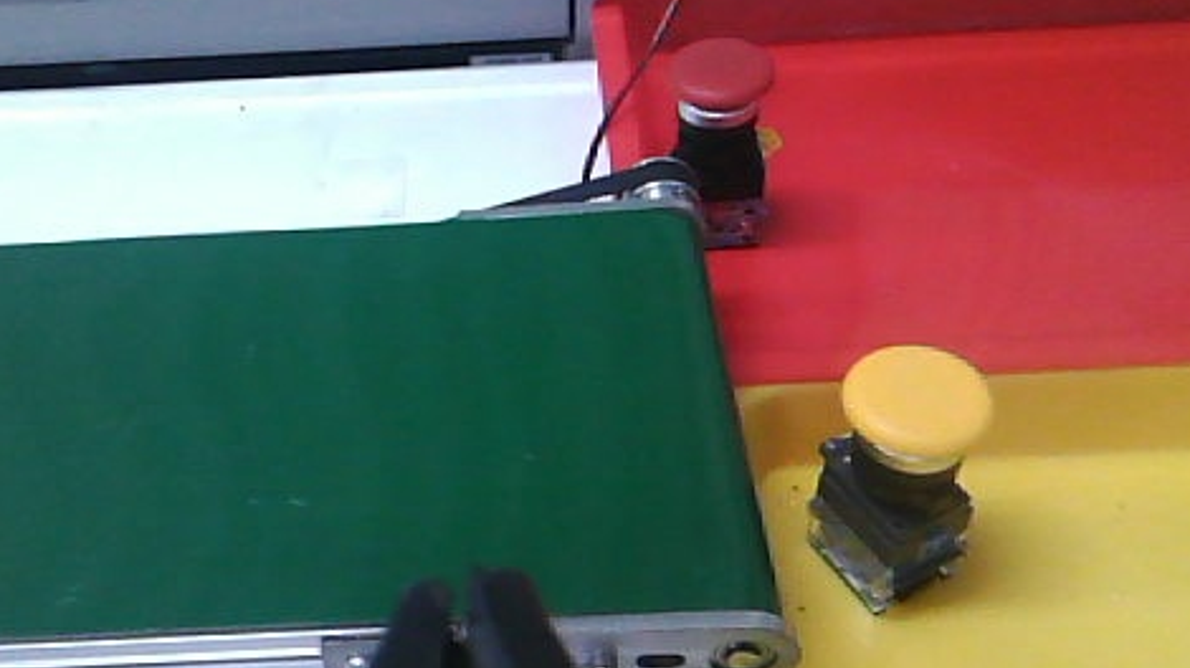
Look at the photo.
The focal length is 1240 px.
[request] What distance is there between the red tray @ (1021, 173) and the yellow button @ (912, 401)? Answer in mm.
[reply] 219 mm
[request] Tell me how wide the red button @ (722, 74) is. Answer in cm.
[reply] 3.3 cm
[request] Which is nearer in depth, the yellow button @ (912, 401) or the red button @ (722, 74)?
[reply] the yellow button
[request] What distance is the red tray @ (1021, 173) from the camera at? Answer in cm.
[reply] 49.9 cm
